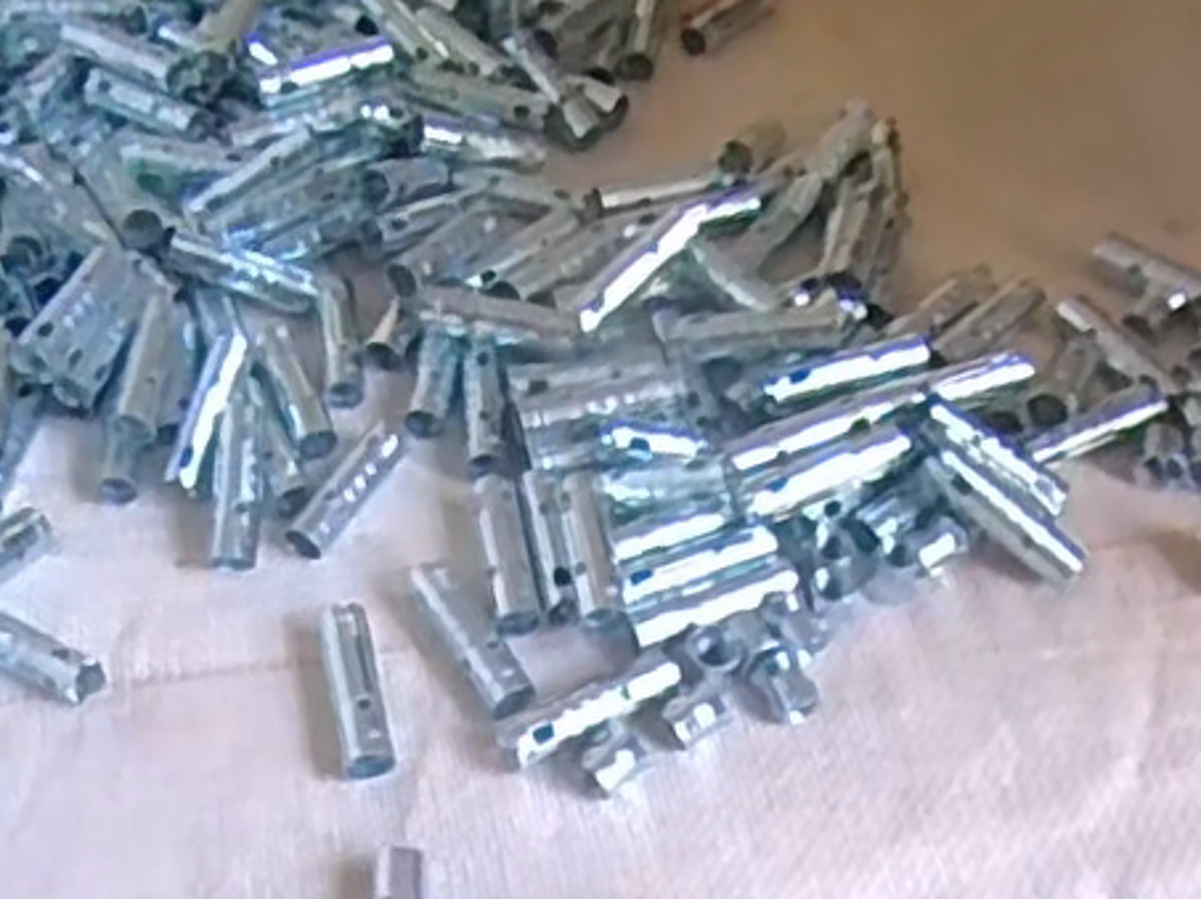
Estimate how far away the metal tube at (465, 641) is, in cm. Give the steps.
Endpoints: (423, 564), (520, 711)
Actual size ≈ 3.8 cm
Size in the image = sqrt((520 - 423)^2 + (711 - 564)^2) = 176 px
Focal length ≈ 1520 px
Depth = focal length * actual size / size in the image = 1520 * 3.8 / 176 = 32.8 cm
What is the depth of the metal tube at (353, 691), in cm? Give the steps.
Endpoints: (338, 603), (371, 778)
Actual size ≈ 3.8 cm
Size in the image = sqrt((371 - 338)^2 + (778 - 603)^2) = 178 px
Depth = focal length * actual size / size in the image = 1520 * 3.8 / 178 = 32.4 cm
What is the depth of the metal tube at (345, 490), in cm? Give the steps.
Endpoints: (397, 426), (297, 553)
Actual size ≈ 3.8 cm
Size in the image = sqrt((397 - 297)^2 + (553 - 426)^2) = 162 px
Depth = focal length * actual size / size in the image = 1520 * 3.8 / 162 = 35.7 cm
